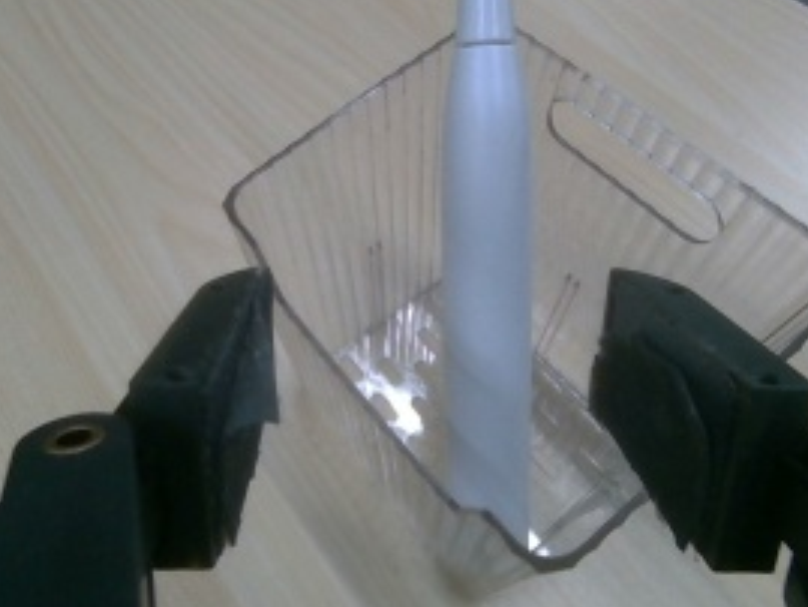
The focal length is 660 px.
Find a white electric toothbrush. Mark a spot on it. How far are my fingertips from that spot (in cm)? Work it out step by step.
Where the fingertips would meet: pixel (429, 308), depth ≈ 11.2 cm
White electric toothbrush: pixel (491, 253), depth ≈ 16.2 cm
Ahead = object depth − fingertip depth = 16.2 − 11.2 = 5.0 cm
Right of the fingertips ≈ 1.9 cm
Down from the fingertips ≈ -1.0 cm
Straight-line distance = √(ahead² + right² + down²) = √(5.0² + 1.9² + (-1.0)²) = 5.4 cm
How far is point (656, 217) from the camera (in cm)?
16.8
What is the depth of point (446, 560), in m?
0.202
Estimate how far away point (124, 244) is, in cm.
28.1
